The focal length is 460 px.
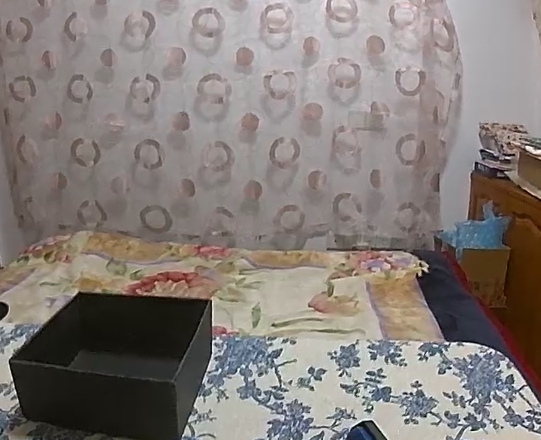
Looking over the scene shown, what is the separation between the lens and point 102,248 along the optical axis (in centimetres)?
146.8

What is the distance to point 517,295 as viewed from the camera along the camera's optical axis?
1.71 meters

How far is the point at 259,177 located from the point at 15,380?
77.70 inches

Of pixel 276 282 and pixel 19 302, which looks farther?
pixel 276 282

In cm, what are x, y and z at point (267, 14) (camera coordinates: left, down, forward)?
(-3.4, -97.1, 205.4)

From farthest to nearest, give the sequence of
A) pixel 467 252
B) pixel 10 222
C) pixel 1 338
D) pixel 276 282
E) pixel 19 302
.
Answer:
pixel 10 222, pixel 467 252, pixel 276 282, pixel 19 302, pixel 1 338

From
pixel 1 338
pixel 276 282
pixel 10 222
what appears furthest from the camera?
pixel 10 222

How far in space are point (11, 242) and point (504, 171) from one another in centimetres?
253.9

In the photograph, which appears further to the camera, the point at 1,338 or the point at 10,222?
the point at 10,222

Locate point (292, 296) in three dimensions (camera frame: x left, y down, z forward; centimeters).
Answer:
(-6.2, 20.5, 124.8)

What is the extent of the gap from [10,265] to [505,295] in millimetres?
1931

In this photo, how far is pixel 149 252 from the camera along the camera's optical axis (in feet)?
4.99

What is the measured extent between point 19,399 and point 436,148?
2187 millimetres

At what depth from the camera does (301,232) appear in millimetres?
2290

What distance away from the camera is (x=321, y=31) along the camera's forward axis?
6.790 ft

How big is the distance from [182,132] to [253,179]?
15.97 inches

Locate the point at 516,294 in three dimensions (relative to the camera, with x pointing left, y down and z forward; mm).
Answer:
(-1043, 252, 1722)

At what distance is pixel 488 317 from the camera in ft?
3.69

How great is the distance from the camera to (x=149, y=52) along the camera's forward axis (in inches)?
81.58

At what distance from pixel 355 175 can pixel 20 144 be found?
1692 mm

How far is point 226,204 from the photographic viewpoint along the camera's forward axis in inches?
88.49

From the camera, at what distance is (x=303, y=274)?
4.599ft

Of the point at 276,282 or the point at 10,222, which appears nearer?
the point at 276,282
